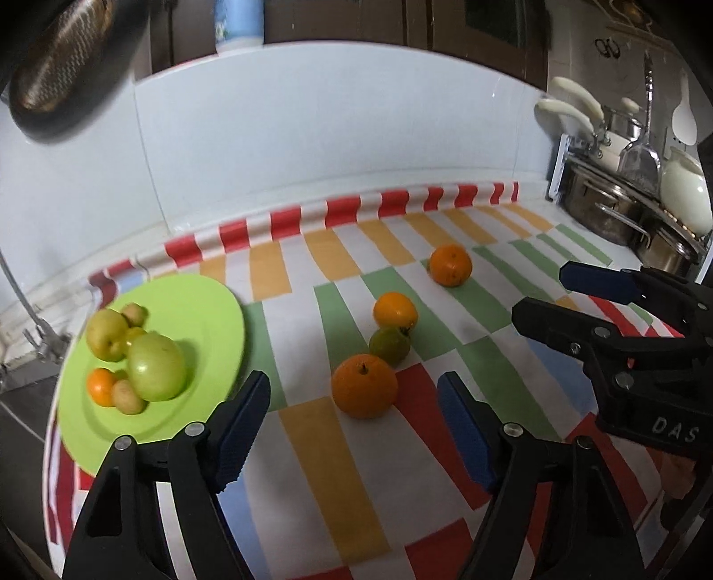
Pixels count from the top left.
<question>Camera-to-cloth at (312, 446) range?</question>
<answer>0.150 m</answer>
<question>Is the spot at (379, 375) nearer to the camera than the green plate at (201, 312), or the other way round?</question>
<answer>the spot at (379, 375)</answer>
<question>Please tell me the depth of the small green fruit at (389, 345) as seen from the camera.</question>
<answer>0.182 m</answer>
<question>Is the camera more than 0.1 m away from the spot at (186, 377)?</question>
<answer>yep</answer>
